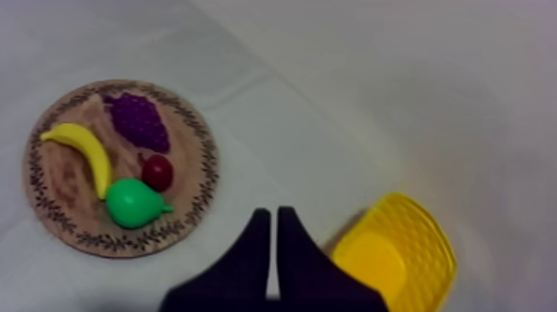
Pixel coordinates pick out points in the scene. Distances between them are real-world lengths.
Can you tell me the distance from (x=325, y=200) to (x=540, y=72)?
1.411 feet

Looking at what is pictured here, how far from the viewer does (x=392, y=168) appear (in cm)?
63.6

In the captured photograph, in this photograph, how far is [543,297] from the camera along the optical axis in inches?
20.82

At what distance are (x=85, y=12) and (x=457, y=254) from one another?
0.95m

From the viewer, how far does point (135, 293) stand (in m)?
0.36

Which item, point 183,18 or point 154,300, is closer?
point 154,300

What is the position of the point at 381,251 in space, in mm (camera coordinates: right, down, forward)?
(174, 162, 527)

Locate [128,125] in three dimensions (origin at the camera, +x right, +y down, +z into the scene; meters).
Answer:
(-0.218, -0.045, 0.447)

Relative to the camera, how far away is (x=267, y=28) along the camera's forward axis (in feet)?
2.18

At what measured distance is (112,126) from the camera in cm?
47.4

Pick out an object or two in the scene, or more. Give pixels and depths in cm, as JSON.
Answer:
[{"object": "banana", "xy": [87, 152], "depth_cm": 40.4}, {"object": "wooden board", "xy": [189, 209], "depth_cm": 44.5}]

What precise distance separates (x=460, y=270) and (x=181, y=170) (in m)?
0.58

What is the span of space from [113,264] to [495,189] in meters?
0.64

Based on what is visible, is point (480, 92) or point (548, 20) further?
point (480, 92)

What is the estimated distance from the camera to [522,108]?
17.24 inches

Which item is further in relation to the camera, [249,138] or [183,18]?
[183,18]

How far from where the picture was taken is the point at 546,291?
1.704ft

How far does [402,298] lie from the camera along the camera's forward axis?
48.1 centimetres
